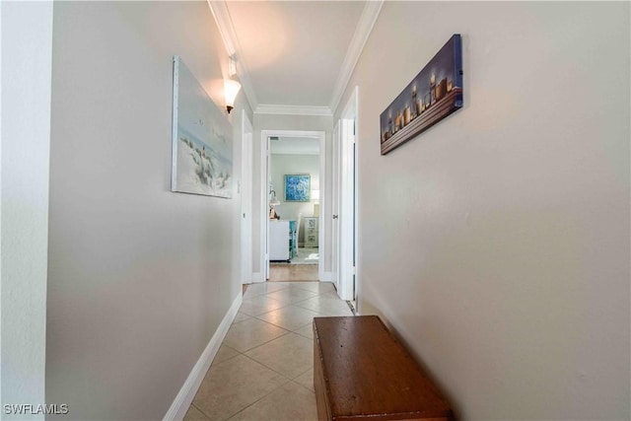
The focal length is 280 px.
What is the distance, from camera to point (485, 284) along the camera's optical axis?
2.53 feet

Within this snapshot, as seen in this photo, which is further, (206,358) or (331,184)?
(331,184)

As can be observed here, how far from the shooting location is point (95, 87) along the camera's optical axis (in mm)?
779

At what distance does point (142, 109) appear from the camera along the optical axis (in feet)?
3.39

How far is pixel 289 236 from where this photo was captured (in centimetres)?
531

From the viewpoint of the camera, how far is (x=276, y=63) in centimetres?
266

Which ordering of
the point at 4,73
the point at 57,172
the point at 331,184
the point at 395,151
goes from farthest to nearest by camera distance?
the point at 331,184 > the point at 395,151 > the point at 57,172 > the point at 4,73

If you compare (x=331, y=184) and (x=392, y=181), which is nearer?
(x=392, y=181)

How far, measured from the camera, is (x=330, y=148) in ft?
12.8

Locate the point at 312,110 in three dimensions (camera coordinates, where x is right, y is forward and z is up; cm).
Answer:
(-5, 385, 139)

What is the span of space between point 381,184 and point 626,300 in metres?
1.32

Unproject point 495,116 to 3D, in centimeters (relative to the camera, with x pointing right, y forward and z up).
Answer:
(48, 73, 25)

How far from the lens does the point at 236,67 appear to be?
8.37ft

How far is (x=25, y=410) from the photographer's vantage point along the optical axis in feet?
1.65

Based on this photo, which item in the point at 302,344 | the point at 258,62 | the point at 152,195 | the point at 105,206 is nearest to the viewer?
the point at 105,206

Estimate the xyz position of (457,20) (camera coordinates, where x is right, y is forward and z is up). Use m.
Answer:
(0.47, 0.90, 0.62)

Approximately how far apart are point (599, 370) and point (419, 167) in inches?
33.2

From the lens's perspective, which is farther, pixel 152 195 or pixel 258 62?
pixel 258 62

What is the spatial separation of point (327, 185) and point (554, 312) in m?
3.37

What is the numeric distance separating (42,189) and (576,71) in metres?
1.06

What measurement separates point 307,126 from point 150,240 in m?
3.15

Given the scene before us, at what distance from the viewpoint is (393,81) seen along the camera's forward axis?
1.52 meters

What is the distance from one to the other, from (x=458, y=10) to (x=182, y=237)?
1.48 m
